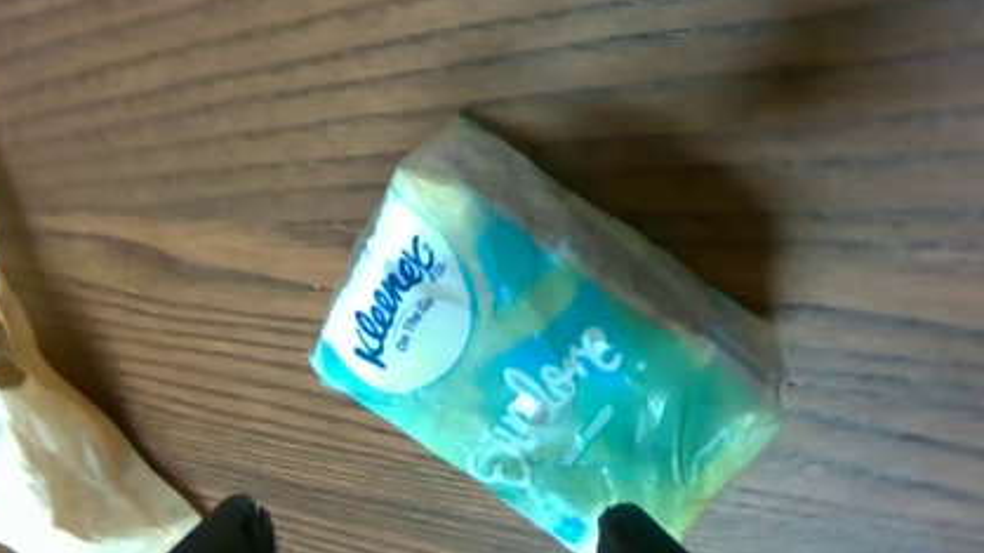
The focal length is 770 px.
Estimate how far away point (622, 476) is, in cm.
12.5
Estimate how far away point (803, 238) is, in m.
0.129
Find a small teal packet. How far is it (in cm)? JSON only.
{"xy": [530, 337], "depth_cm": 12.1}
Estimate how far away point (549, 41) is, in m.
0.133
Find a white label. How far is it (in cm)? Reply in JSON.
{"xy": [399, 323], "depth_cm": 13.1}
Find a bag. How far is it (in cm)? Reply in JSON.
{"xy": [1, 521], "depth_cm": 19.4}
